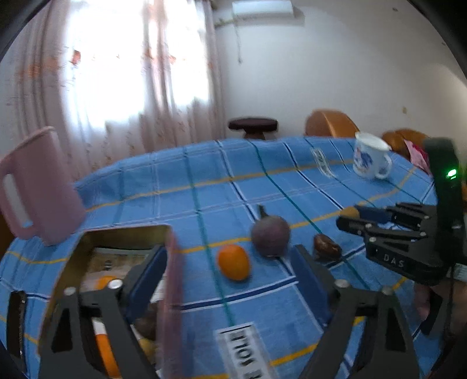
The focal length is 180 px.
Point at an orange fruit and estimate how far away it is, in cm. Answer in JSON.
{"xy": [232, 257], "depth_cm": 17.5}
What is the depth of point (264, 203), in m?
0.29
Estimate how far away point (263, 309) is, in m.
0.15
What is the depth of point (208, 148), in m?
0.39
